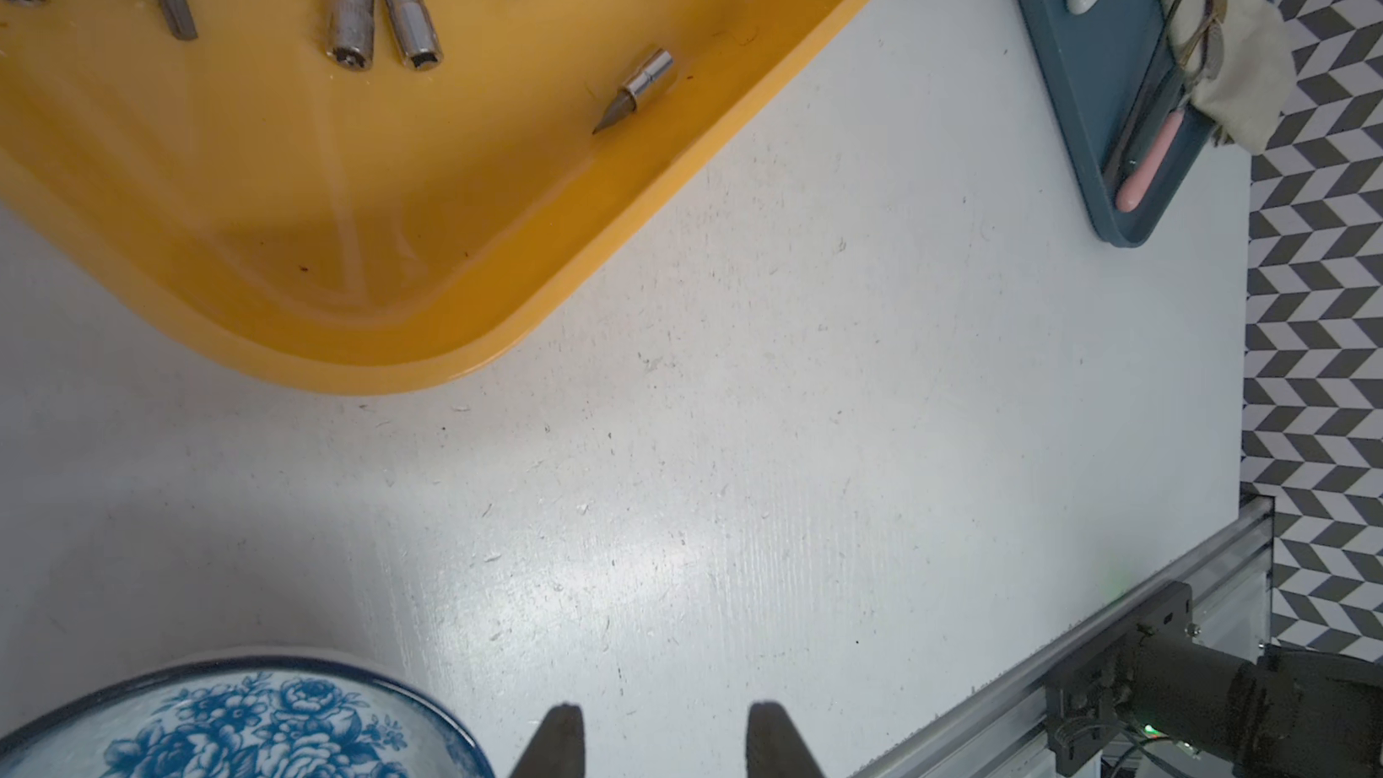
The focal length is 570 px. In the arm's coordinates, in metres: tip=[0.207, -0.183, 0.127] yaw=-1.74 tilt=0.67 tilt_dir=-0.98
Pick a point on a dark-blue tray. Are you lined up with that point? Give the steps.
Dark-blue tray: at (1051, 76)
Where the gripper would land if lowered straight down: (454, 534)
Error right in the picture ≈ 0.357 m
Error up in the picture ≈ 0.216 m
Picture right, in the arm's axes = (cos(yaw), sin(yaw)) = (cos(-1.74), sin(-1.74)) = (-0.168, -0.986)
Picture up, in the arm's axes = (-sin(yaw), cos(yaw)) = (0.986, -0.168)
Move = error right × picture right + error up × picture up = 0.357 × (-0.168, -0.986) + 0.216 × (0.986, -0.168) = (0.153, -0.388) m
Target = tip + move = (0.207, -0.183) + (0.153, -0.388) = (0.360, -0.571) m
Distance to move = √(0.153² + (-0.388)²) = 0.417 m
Lined up (within 0.02 m)? 0.417 ≥ 0.02, so no
